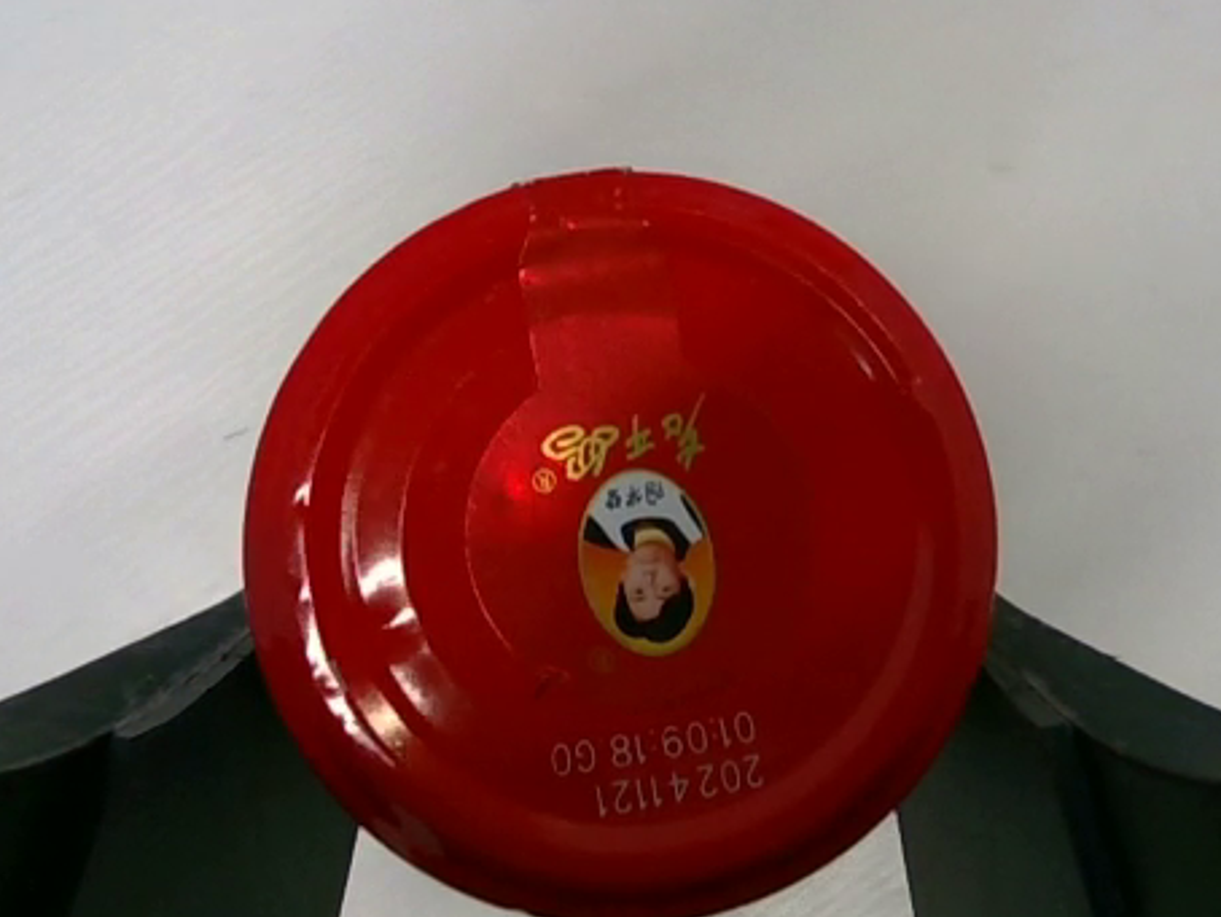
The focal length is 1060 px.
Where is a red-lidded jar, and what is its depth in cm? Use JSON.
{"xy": [622, 520], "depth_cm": 8.6}
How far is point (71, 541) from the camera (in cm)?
22.0
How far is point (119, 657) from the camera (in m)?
0.096
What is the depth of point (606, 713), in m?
0.084
